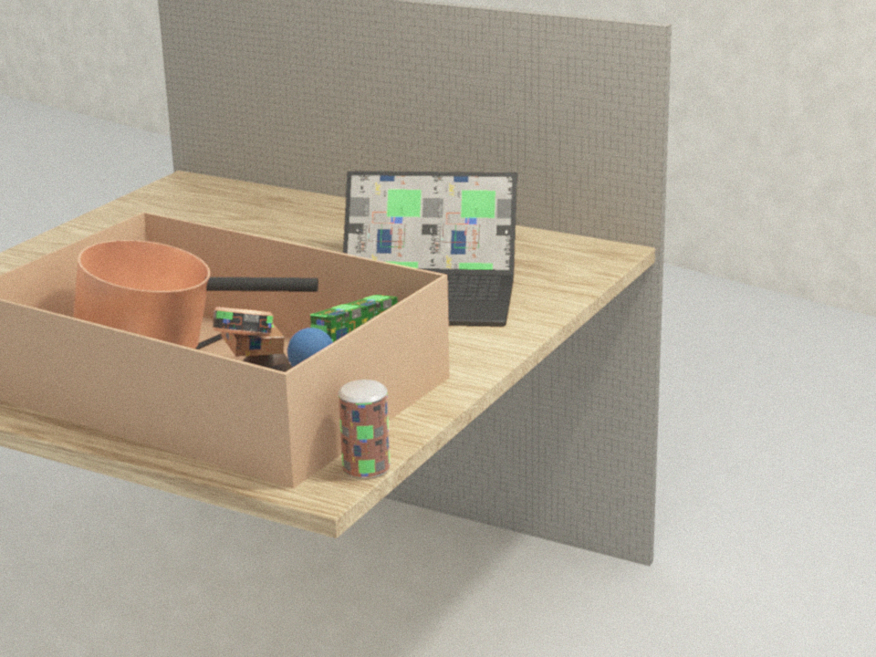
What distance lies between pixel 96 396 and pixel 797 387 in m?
2.15

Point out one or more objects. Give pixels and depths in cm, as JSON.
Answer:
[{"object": "laptop", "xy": [441, 233], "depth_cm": 286.6}, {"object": "can", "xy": [364, 429], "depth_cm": 216.4}]

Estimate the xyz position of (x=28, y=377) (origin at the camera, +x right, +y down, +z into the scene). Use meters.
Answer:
(-0.607, 0.072, 2.398)

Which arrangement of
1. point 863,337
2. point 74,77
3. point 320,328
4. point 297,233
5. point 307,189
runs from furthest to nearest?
point 74,77, point 863,337, point 307,189, point 297,233, point 320,328

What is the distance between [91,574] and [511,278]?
43.58 inches

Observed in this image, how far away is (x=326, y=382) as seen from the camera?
2.20 m

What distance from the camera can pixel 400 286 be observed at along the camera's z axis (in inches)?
97.27

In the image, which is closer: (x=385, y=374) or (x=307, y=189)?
(x=385, y=374)

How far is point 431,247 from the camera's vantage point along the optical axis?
286.3 centimetres

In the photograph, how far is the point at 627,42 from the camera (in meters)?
2.86

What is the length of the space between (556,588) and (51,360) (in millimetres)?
1237

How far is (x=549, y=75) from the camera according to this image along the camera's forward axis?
2.96 meters

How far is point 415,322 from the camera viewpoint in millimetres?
2368

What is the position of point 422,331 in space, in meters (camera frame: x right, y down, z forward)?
(-0.022, 0.005, 2.391)

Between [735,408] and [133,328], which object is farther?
[735,408]

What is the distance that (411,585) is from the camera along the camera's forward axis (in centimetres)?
320.4

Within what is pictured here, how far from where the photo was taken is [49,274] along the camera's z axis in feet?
8.37

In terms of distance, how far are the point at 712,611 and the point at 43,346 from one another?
55.95 inches
